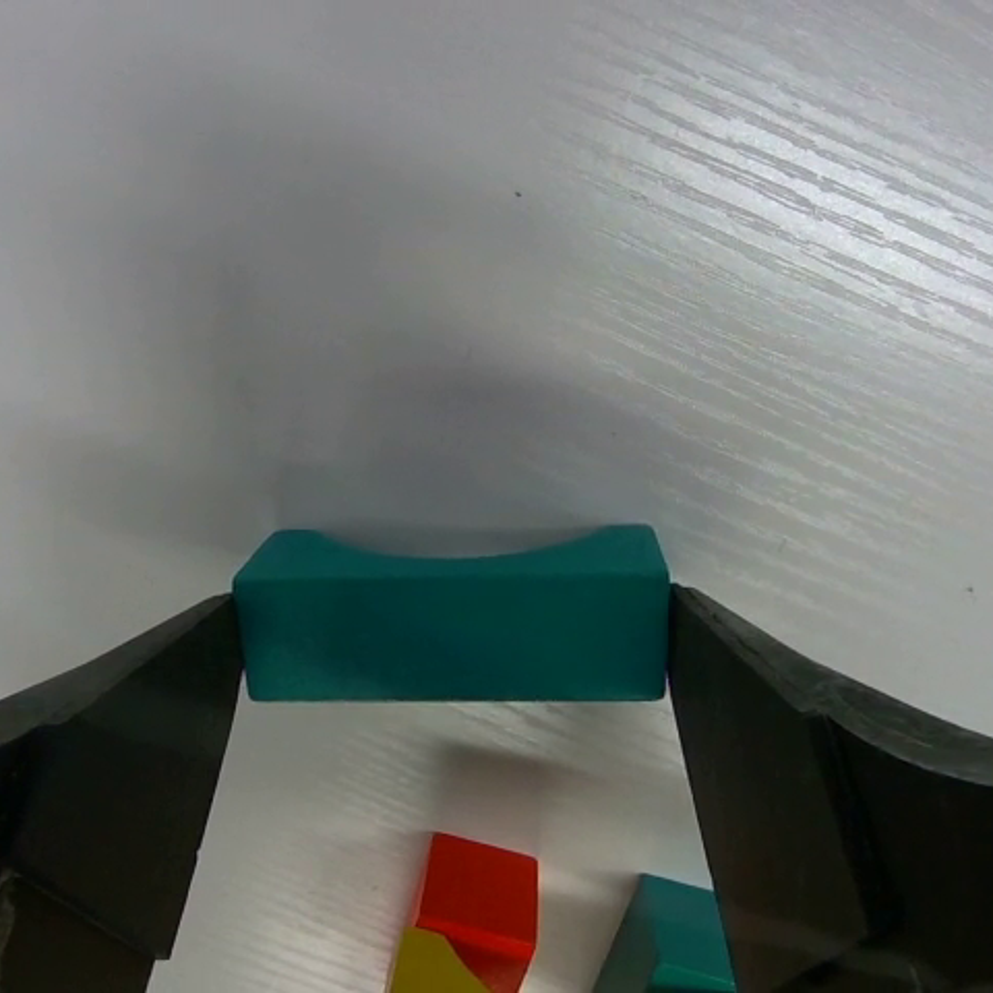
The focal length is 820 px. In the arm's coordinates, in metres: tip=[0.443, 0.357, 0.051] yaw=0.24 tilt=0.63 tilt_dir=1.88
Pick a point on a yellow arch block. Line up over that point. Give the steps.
Yellow arch block: at (425, 946)
Where the gripper would land: (453, 608)
Offset right in the picture ≈ -0.006 m
Offset up in the picture ≈ -0.067 m
Picture right, in the arm's axes = (cos(yaw), sin(yaw)) = (cos(0.24), sin(0.24)) = (0.971, 0.238)
Picture up, in the arm's axes = (-sin(yaw), cos(yaw)) = (-0.238, 0.971)
Move = offset right × picture right + offset up × picture up = -0.006 × (0.971, 0.238) + (-0.067) × (-0.238, 0.971) = (0.010, -0.066) m
New position = tip + move = (0.443, 0.357) + (0.010, -0.066) = (0.453, 0.291) m
Length of the move = √(0.010² + (-0.066)²) = 0.067 m
Lined up before moving (within 0.02 m)? 0.067 ≥ 0.02, so no
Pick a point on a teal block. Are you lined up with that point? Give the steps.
Teal block: at (563, 621)
Where the gripper would land: (453, 608)
Offset right in the picture ≈ 0.020 m
Offset up in the picture ≈ 0.000 m
Picture right, in the arm's axes = (cos(yaw), sin(yaw)) = (cos(0.24), sin(0.24)) = (0.971, 0.238)
Picture up, in the arm's axes = (-sin(yaw), cos(yaw)) = (-0.238, 0.971)
Move = offset right × picture right + offset up × picture up = 0.020 × (0.971, 0.238) + 0.000 × (-0.238, 0.971) = (0.019, 0.005) m
New position = tip + move = (0.443, 0.357) + (0.019, 0.005) = (0.462, 0.362) m
Length of the move = √(0.019² + 0.005²) = 0.01965 m
Lined up (within 0.02 m)? 0.01965 < 0.02, so yes
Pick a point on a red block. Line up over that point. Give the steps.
Red block: at (480, 888)
Where the gripper would land: (453, 608)
Offset right in the picture ≈ 0.003 m
Offset up in the picture ≈ -0.066 m
Picture right, in the arm's axes = (cos(yaw), sin(yaw)) = (cos(0.24), sin(0.24)) = (0.971, 0.238)
Picture up, in the arm's axes = (-sin(yaw), cos(yaw)) = (-0.238, 0.971)
Move = offset right × picture right + offset up × picture up = 0.003 × (0.971, 0.238) + (-0.066) × (-0.238, 0.971) = (0.019, -0.063) m
New position = tip + move = (0.443, 0.357) + (0.019, -0.063) = (0.462, 0.294) m
Length of the move = √(0.019² + (-0.063)²) = 0.066 m
Lined up before moving (within 0.02 m)? 0.066 ≥ 0.02, so no
